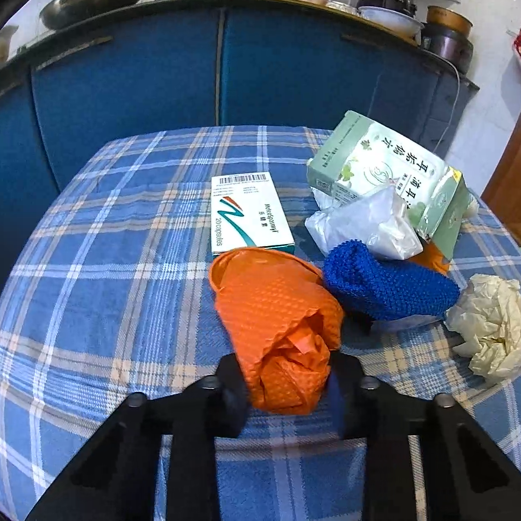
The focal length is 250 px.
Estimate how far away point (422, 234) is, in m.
0.127
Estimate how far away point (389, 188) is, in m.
0.108
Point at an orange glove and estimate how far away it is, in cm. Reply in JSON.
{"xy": [278, 315], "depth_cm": 9.0}
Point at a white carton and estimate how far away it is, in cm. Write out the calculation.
Pixel: (247, 209)
Endpoints: (211, 215), (283, 212)
Size in pixels = sqrt((283 - 211)**2 + (215 - 212)**2) = 72 px
True size ~ 4.9 cm
Depth = focal length * true size / size in pixels = 250 * 4.9 / 72 = 17.0 cm
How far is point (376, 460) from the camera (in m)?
0.045
